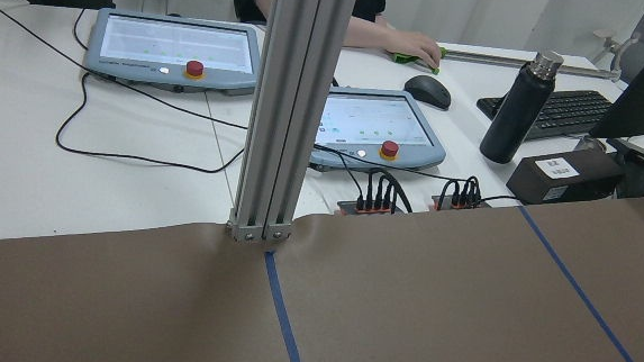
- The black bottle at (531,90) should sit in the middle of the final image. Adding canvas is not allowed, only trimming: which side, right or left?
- left
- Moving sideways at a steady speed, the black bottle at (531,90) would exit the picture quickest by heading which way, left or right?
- right
